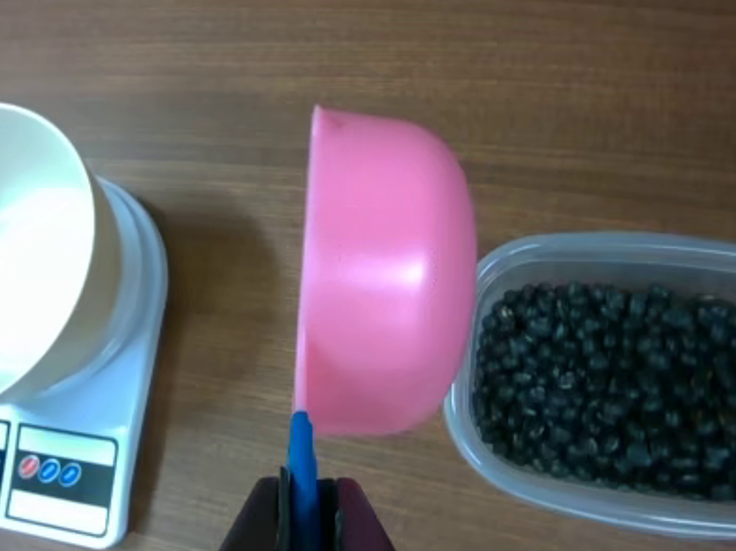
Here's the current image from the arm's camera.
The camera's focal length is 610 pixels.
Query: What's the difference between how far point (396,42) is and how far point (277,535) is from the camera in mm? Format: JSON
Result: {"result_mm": 333}
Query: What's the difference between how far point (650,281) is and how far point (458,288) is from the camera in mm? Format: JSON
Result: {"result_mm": 188}
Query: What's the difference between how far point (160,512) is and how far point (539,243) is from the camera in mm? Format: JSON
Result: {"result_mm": 60}
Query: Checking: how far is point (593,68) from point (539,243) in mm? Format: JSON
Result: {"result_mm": 160}
